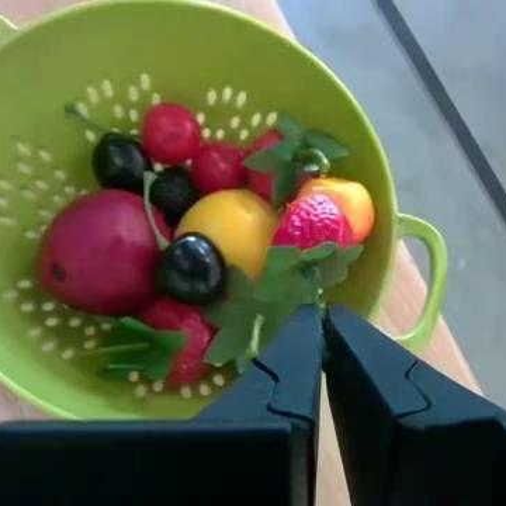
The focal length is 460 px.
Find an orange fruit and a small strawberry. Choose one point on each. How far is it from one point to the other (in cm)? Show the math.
Orange fruit: at (347, 191), depth ≈ 16.0 cm
Small strawberry: at (169, 315), depth ≈ 15.5 cm
Gap in the image plane ≈ 7.4 cm
Depth gap = 16.0 − 15.5 = 0.5 cm
Total distance = √(gap in the image plane² + depth gap²) = √(7.4² + 0.5²) = 7.4 cm
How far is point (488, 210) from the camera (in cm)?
152.2
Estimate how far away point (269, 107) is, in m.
0.196
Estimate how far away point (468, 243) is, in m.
1.460
